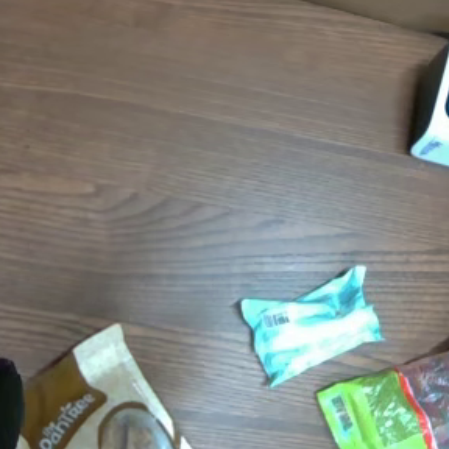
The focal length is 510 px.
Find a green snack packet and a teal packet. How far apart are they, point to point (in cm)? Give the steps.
Green snack packet: pixel (415, 417), depth ≈ 49.9 cm
Teal packet: pixel (307, 328), depth ≈ 49.0 cm
Offset across the image ≈ 14.0 cm
Depth offset = 49.9 - 49.0 = 0.9 cm
Distance = √(offset across the image² + depth offset²) = √(14.0² + 0.9²) = 14.0 cm
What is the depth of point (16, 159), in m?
0.475
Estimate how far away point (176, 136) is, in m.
0.513
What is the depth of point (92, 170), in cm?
48.8
